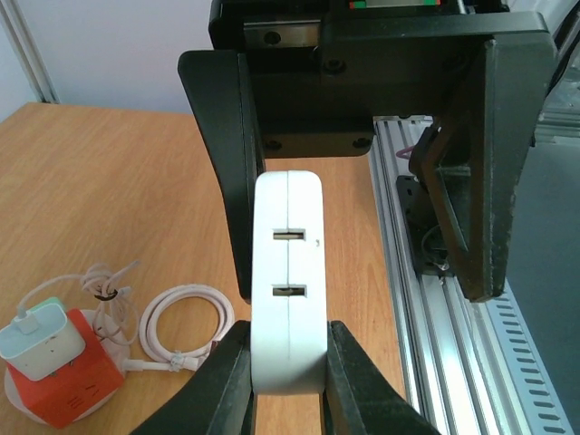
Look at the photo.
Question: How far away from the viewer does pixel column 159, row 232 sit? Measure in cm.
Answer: Its depth is about 49.2 cm.

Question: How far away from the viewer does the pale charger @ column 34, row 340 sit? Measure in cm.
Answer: Its depth is about 24.2 cm.

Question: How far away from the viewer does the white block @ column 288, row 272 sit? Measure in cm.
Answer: Its depth is about 7.8 cm.

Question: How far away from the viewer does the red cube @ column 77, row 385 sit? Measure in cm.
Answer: Its depth is about 27.4 cm.

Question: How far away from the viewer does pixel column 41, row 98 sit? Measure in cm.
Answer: Its depth is about 76.4 cm.

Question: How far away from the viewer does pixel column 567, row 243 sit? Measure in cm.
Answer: Its depth is about 51.0 cm.

